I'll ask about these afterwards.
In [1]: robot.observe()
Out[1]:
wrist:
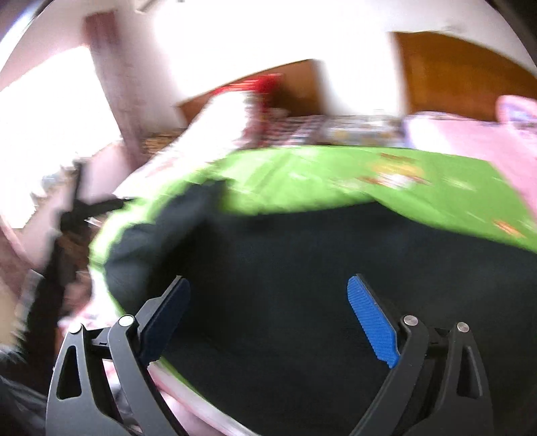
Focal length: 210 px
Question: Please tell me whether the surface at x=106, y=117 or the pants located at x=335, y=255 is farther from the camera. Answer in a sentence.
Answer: The surface at x=106, y=117 is further away.

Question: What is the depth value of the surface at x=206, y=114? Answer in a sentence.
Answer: Its depth is about 1456mm.

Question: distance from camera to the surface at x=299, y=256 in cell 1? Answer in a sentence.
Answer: The depth is 258mm.

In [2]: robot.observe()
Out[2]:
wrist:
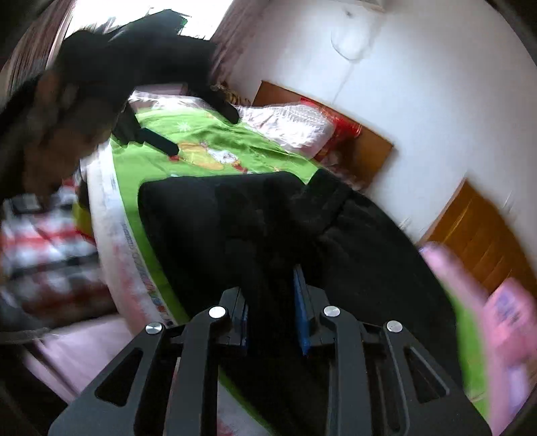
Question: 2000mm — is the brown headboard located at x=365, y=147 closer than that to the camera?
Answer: Yes

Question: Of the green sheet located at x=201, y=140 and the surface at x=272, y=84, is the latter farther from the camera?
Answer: Yes

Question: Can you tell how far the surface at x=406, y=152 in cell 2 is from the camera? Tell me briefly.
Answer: Depth: 1320mm.

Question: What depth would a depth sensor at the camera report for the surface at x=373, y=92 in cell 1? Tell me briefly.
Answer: Estimated at 1150mm.

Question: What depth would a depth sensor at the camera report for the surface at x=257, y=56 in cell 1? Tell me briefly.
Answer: 1301mm from the camera.

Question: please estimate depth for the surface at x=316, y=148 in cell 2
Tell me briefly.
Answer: About 1269mm from the camera.

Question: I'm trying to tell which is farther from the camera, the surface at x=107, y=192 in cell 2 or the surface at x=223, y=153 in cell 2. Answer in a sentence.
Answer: I'd go with the surface at x=223, y=153 in cell 2.

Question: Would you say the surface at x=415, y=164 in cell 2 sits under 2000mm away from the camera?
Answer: Yes

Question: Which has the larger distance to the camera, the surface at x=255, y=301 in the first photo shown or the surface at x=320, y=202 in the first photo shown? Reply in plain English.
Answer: The surface at x=320, y=202 in the first photo shown, I'd say.

